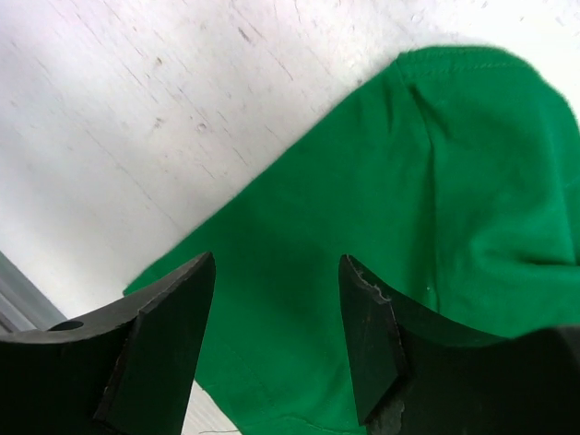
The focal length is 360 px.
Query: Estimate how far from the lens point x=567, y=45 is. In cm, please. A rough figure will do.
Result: Depth: 14 cm.
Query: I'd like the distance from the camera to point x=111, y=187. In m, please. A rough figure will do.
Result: It's about 0.18 m away.
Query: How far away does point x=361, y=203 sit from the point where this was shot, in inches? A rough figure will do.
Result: Somewhere near 6 in.
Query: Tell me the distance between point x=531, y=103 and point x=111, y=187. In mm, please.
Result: 186 mm
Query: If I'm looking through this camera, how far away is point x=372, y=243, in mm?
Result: About 167 mm.
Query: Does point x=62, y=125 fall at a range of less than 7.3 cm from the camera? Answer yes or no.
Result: No
